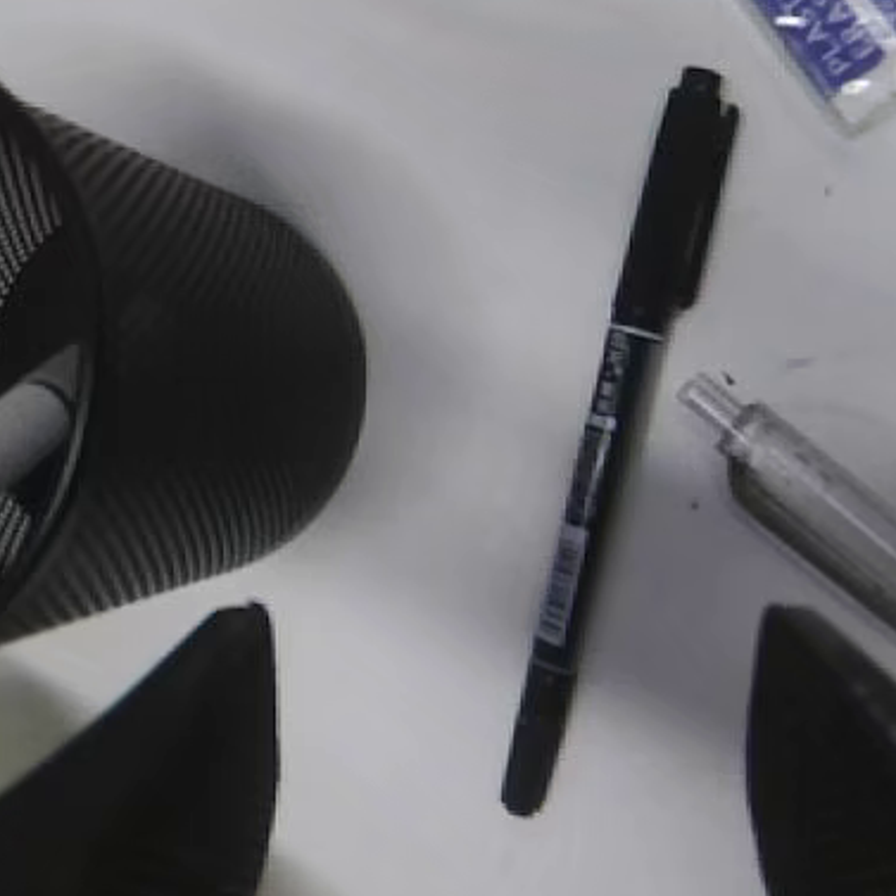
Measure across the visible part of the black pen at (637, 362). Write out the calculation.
Physical size ≈ 14.2 cm
Endpoints: (518, 815), (713, 75)
Size in pixels = √((713 - 518)² + (815 - 75)²) = 765 px
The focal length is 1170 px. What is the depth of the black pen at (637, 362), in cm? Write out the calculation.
Depth = focal length · physical size / size in pixels = 1170 · 14.2 / 765 = 21.7 cm
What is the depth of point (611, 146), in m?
0.22
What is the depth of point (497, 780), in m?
0.22
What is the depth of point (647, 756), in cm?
21.8
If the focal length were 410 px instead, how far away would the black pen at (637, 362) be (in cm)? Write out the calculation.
Depth = focal length · physical size / size in pixels = 410 · 14.2 / 765 = 7.6 cm
